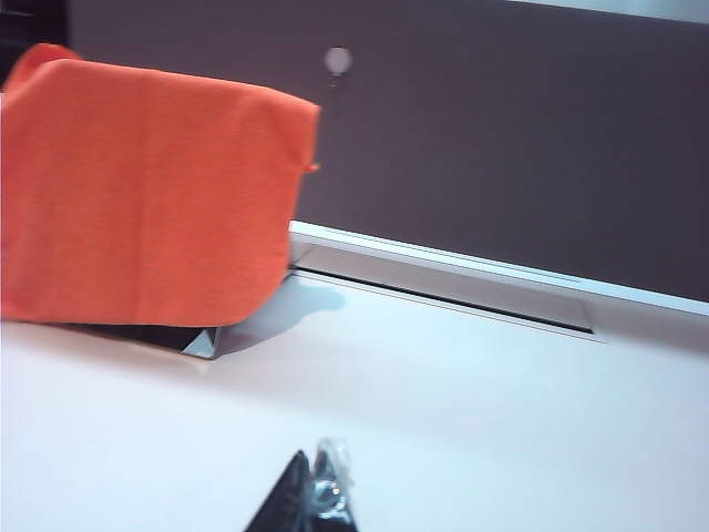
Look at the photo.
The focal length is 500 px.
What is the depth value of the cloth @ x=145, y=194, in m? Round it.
Depth: 0.43 meters.
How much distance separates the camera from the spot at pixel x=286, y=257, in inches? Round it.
Close to 19 inches.
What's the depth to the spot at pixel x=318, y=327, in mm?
Looks like 514 millimeters.
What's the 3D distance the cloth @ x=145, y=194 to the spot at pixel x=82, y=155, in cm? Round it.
Around 7 centimeters, point to point.
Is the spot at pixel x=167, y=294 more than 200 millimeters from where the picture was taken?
yep
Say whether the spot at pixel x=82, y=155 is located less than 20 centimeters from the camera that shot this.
nope
